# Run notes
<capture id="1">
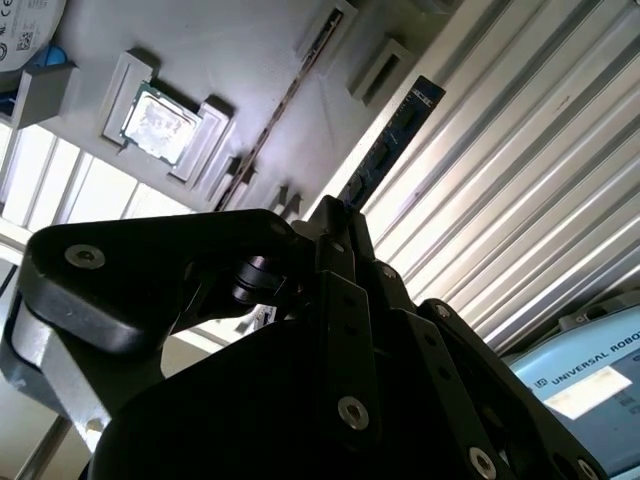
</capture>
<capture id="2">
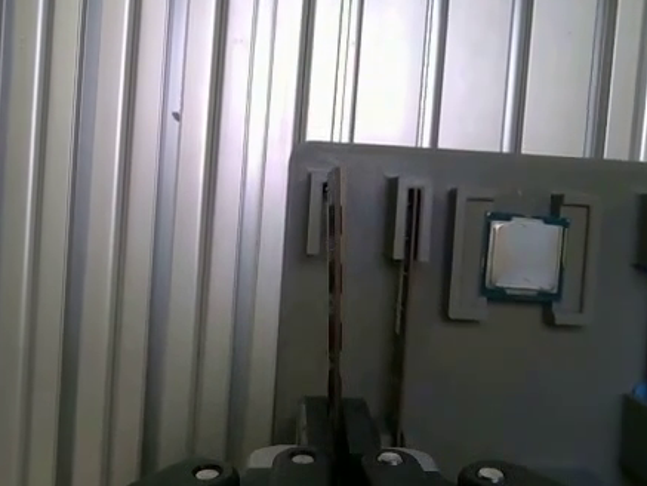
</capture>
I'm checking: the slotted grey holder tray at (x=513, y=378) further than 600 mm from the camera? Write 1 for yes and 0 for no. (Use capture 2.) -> 0
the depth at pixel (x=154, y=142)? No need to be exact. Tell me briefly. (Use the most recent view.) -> Pixel (x=154, y=142) appears at a camera distance of 263 mm.
